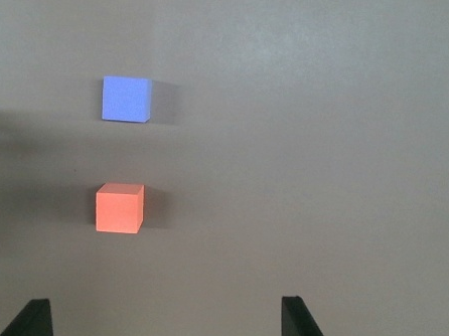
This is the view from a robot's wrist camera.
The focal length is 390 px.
How much does the wrist need to advance for the fingertips to be even with the small matte sky-blue cube at <126, 95>? A rough figure will do. Use a full sentence. Answer: To be level with the small matte sky-blue cube at <126, 95>, the gripper must still advance 15 inches.
Work out how much the end effector should move sideways and vertically to point at the small matte sky-blue cube at <126, 95>. A rough figure will do. Use a full sentence. Answer: In its own frame, the gripper should go toward the small matte sky-blue cube at <126, 95> by 3 inches left and 4 inches up.
Compute the distance along the gripper's forward axis from the finger tips to the orange block. A rough figure will do. Use a full sentence. Answer: Only counting the approach direction, the orange block is forward of the fingertip plane by 16 inches.
Is the orange block left or right of the gripper, and by how much? A rough figure will do. Use a full sentence. Answer: Centering the tool tip on the orange block calls for a sideways translation of 4 inches left.
